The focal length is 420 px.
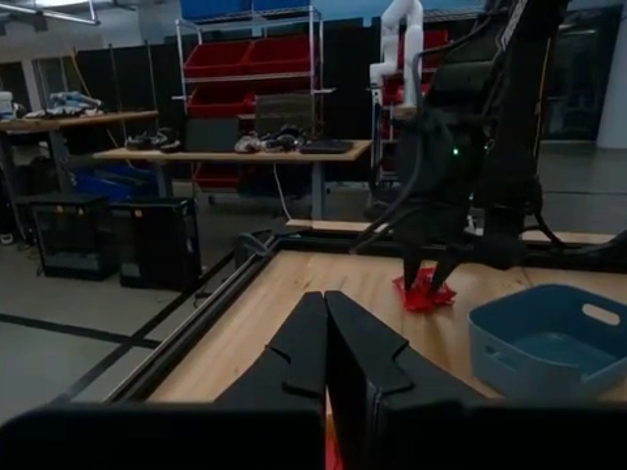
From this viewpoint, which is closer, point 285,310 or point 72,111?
point 285,310

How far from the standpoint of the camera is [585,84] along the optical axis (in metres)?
5.074

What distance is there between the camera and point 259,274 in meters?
0.663

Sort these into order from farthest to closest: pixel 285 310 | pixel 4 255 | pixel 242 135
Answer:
1. pixel 4 255
2. pixel 242 135
3. pixel 285 310

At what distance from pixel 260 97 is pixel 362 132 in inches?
36.45

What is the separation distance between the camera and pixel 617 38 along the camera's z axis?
488.7 centimetres

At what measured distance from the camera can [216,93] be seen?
3.627 meters

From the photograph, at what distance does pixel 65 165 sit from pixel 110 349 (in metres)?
1.953

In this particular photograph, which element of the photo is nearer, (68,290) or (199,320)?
(199,320)

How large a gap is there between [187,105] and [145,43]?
143.0cm

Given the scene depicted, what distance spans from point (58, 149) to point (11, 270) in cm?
100.0

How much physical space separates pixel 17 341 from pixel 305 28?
3.079 metres

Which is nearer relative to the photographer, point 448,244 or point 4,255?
point 448,244

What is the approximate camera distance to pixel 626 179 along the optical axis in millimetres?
4451

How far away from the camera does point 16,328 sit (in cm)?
211.2

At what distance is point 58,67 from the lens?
465.9 centimetres

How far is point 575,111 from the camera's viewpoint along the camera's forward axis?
16.977 feet

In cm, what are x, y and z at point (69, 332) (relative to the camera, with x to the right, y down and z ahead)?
(-125.7, 50.3, 206.7)

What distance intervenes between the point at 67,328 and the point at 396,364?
2.470m

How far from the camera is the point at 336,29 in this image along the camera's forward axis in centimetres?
349.6

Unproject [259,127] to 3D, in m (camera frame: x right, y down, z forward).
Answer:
(-0.410, -0.803, 3.141)

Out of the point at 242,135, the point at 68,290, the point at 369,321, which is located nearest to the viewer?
the point at 369,321

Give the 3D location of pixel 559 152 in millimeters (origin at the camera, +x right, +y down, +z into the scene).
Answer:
(3237, -1095, 5844)
